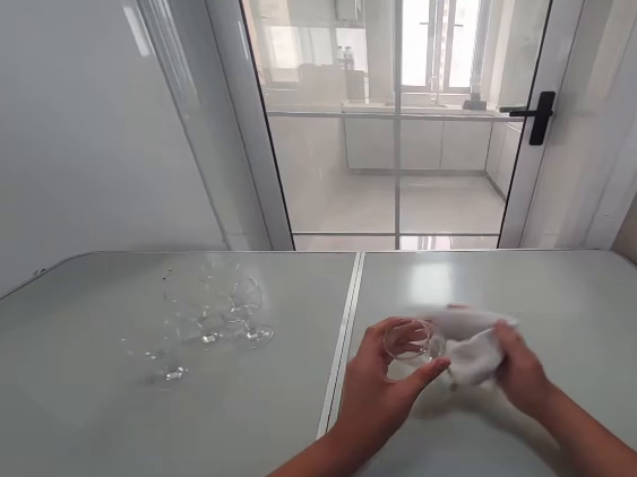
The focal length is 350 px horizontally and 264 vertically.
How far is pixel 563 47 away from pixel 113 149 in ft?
5.874

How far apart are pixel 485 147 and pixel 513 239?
6.831 feet

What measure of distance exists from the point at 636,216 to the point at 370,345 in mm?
717

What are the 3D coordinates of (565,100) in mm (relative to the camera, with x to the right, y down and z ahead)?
(595, -453, 703)

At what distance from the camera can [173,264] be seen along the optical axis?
856 mm

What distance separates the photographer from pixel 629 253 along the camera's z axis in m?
0.653

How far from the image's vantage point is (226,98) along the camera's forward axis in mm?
912

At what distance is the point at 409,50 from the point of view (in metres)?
2.670

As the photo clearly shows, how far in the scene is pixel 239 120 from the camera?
0.946m

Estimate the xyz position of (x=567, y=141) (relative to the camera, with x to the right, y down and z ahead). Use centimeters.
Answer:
(61.9, -32.5, 73.6)

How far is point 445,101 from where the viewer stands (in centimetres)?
274.5

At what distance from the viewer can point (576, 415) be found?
0.322 metres

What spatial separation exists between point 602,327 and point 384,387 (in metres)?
0.583

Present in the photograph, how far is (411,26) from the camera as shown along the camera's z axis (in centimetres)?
260.8

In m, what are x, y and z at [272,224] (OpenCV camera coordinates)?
(-0.128, -0.061, 1.165)

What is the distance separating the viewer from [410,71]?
2.800 meters
